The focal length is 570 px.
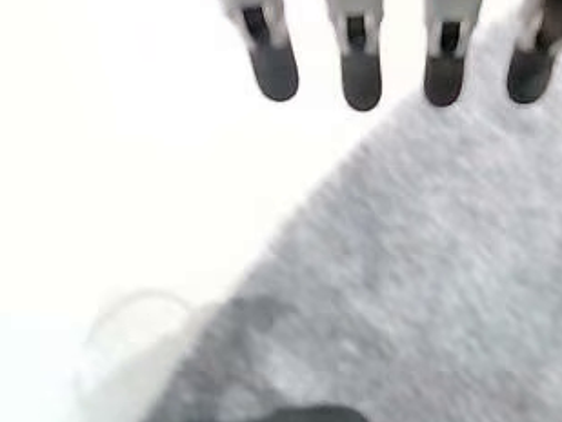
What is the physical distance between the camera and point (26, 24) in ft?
2.622

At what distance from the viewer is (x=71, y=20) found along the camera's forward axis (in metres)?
0.799

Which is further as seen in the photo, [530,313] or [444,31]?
[530,313]

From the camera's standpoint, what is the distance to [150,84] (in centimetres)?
76.4

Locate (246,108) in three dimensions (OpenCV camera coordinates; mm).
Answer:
(-39, -126, 748)

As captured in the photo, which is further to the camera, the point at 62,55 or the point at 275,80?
the point at 62,55

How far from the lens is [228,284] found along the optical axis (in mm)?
670

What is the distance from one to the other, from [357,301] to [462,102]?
1.001ft

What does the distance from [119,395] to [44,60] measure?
41.4cm

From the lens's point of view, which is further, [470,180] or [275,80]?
[470,180]

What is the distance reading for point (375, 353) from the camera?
24.74 inches

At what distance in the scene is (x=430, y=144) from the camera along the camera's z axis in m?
0.719

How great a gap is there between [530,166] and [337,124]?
25.7 cm

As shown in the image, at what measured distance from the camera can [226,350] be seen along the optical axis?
2.099ft

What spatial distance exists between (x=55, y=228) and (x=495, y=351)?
519mm

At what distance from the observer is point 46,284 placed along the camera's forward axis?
2.236 feet

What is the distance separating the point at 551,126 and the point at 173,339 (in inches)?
21.45

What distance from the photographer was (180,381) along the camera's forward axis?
63.0cm

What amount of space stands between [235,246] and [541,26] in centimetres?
57.8

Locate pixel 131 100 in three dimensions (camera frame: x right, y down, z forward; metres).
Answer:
(-0.173, -0.129, 0.757)

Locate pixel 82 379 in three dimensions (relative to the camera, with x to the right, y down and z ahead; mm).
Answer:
(-203, 180, 643)
